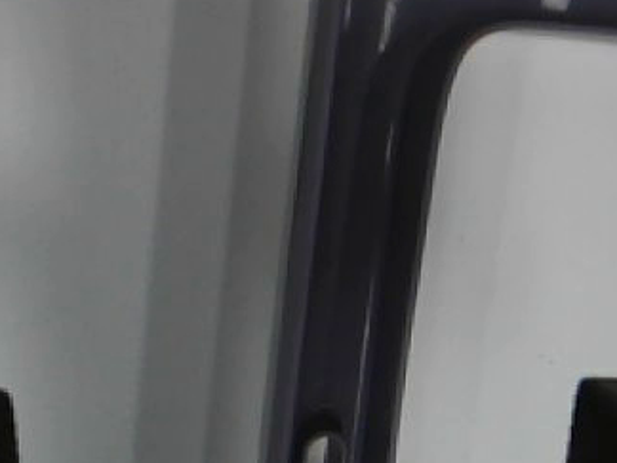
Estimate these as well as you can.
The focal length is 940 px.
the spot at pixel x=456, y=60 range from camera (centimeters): 23.8
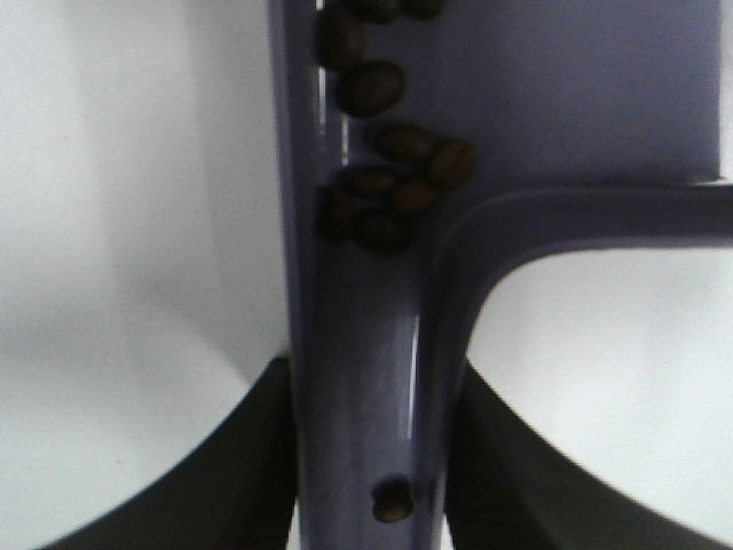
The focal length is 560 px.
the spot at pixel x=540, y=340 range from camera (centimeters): 12.8
